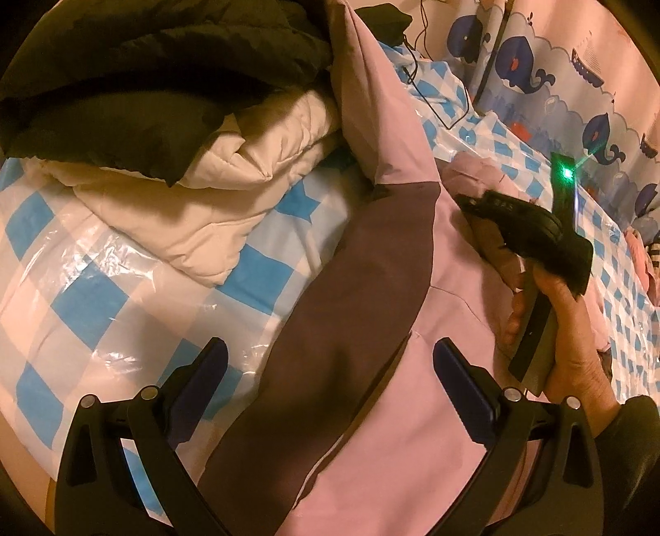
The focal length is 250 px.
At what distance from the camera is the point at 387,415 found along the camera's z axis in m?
0.165

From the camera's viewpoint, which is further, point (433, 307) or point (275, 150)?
point (433, 307)

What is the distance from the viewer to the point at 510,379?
0.192 m

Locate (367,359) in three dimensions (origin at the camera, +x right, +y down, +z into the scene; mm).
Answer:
(29, 68, 175)

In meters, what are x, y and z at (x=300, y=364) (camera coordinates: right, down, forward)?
(-0.019, 0.068, 0.167)

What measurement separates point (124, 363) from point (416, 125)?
13.06 inches

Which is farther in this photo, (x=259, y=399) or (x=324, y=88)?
(x=324, y=88)

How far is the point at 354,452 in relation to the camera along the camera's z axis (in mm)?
142

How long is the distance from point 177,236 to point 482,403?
188 millimetres

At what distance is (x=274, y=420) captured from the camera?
0.462ft

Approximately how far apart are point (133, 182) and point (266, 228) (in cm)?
12.4

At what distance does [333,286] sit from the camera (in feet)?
0.649

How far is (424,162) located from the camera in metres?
0.227

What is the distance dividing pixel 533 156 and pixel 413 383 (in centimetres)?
76.1

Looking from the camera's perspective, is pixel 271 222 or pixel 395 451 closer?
pixel 395 451

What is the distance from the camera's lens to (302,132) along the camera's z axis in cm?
17.5

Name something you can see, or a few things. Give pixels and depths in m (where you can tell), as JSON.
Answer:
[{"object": "blue-and-white checked plastic sheet", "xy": [83, 264]}, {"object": "whale-print curtain", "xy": [557, 83]}, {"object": "cream quilted coat", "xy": [215, 194], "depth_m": 0.162}, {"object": "black puffer coat", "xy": [136, 83]}]

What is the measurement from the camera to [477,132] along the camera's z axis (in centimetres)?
53.0
